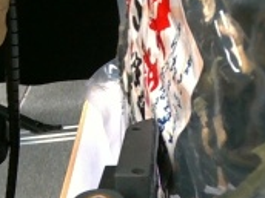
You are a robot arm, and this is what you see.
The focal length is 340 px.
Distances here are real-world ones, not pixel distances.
<question>Distance from the spot at pixel (99, 151) to the spot at pixel (51, 105)? Round it.</question>
<answer>Looks like 51 inches.</answer>
<question>what depth is the spot at pixel (90, 131) at
Round it.</question>
<answer>That's 14 inches.</answer>
<question>What's the depth to the spot at pixel (51, 105)? Round it.</question>
<answer>Roughly 62 inches from the viewpoint.</answer>
